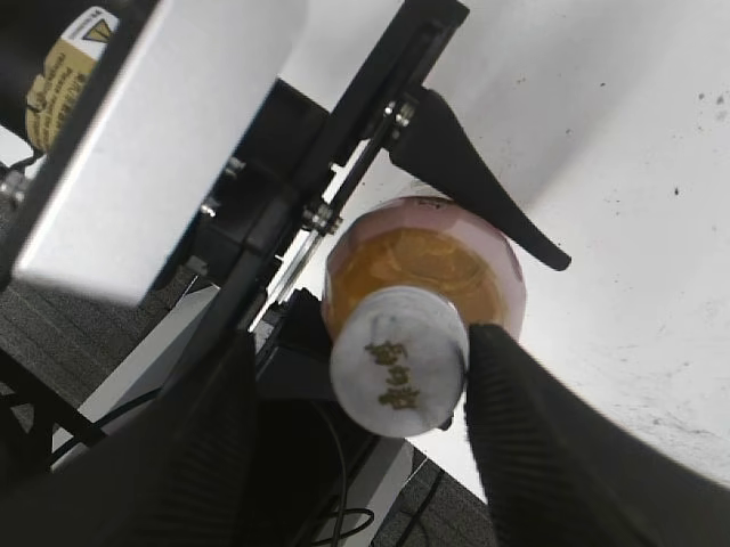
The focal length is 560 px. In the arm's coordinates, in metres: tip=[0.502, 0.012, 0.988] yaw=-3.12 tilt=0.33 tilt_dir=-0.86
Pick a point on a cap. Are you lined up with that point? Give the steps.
Cap: at (399, 360)
Going straight down, the gripper lands at: (363, 367)
Error right in the picture ≈ 0.008 m
Error up in the picture ≈ 0.002 m
Picture right, in the arm's axes = (cos(yaw), sin(yaw)) = (cos(-3.12), sin(-3.12)) = (-1.000, -0.022)
Picture up, in the arm's axes = (-sin(yaw), cos(yaw)) = (0.022, -1.000)
Move = error right × picture right + error up × picture up = 0.008 × (-1.000, -0.022) + 0.002 × (0.022, -1.000) = (-0.008, -0.002) m
Goal = tip + move = (0.502, 0.012) + (-0.008, -0.002) = (0.494, 0.010) m
Distance to move = √((-0.008)² + (-0.002)²) = 0.008 m
Lined up (within 0.02 m)? 0.008 < 0.02, so yes
